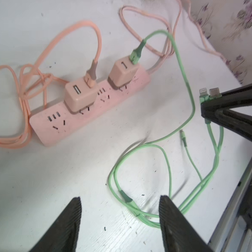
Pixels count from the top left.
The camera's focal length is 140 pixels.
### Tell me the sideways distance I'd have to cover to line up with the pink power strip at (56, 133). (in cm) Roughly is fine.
left: 9

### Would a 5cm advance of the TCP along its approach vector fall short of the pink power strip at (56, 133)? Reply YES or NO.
YES

